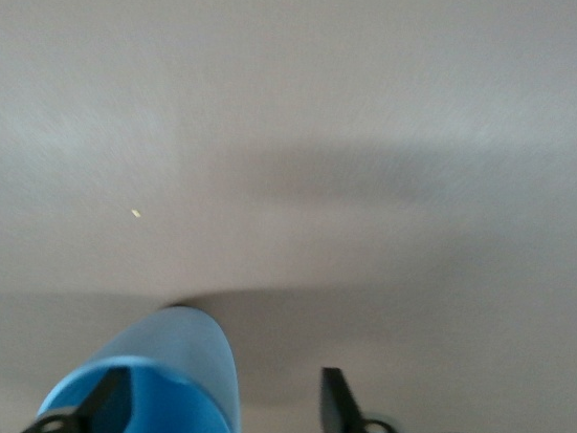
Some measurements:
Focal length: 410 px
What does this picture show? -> The picture shows a light-blue, cup-like object on a plain pale surface, viewed from above with two dark gripper fingers at the bottom edge.
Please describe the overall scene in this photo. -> A light-blue, cup-like object lies on a plain, pale greyish surface, with its open end facing the camera. Two dark gripper fingers are visible at the bottom edge, one of them in front of the object's opening. A tiny pale-yellow speck and some soft shadows also appear on the surface.
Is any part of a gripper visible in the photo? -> Yes, dark gripper fingers are visible.
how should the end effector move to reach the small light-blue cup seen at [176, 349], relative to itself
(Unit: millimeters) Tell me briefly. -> 22 mm left, 16 mm up and 12 mm forward, gripper frame.
